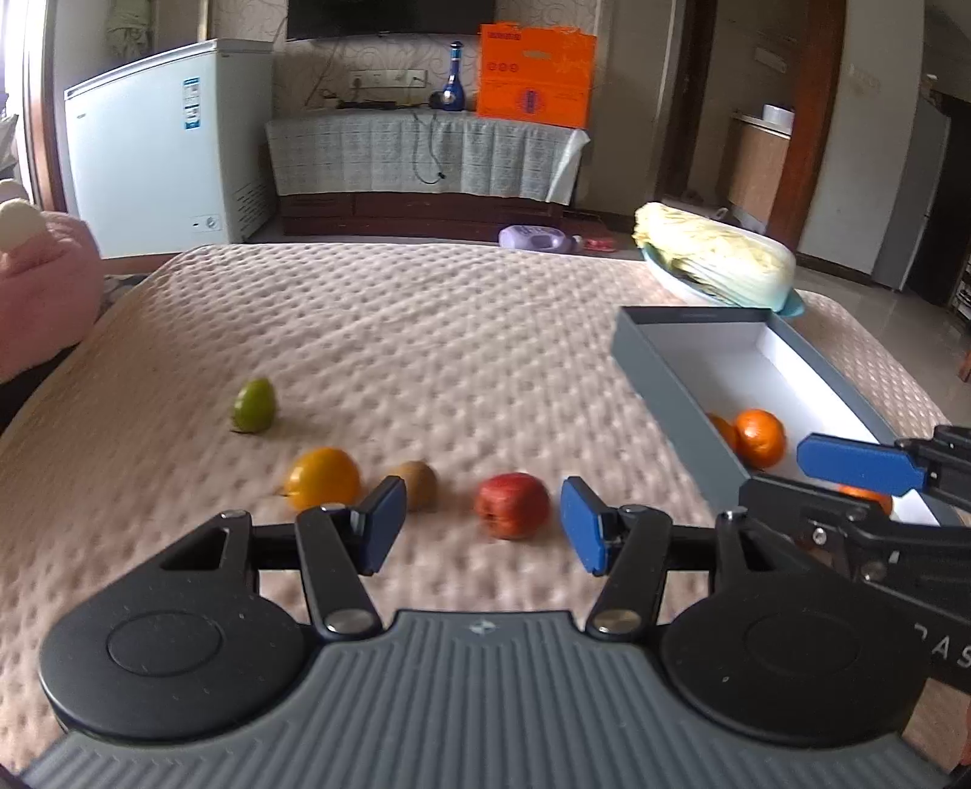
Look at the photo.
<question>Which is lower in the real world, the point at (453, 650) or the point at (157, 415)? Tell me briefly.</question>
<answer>Of the point at (453, 650) and the point at (157, 415), the point at (157, 415) is lower.</answer>
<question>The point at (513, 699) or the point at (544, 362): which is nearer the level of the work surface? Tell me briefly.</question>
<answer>The one that's lower is the point at (544, 362).</answer>
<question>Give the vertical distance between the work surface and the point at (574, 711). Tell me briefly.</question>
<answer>Measured up from the work surface, the point at (574, 711) is at 13.5 cm.</answer>
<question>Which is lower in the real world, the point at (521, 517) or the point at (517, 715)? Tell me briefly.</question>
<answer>The one that's lower is the point at (521, 517).</answer>
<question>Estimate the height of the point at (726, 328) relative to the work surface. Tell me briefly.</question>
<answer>Measured up from the work surface, the point at (726, 328) is at 2.6 cm.</answer>
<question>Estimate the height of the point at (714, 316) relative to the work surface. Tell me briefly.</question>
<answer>The point at (714, 316) is 3.5 cm above the work surface.</answer>
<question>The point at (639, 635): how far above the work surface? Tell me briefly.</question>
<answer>Measured up from the work surface, the point at (639, 635) is at 13.0 cm.</answer>
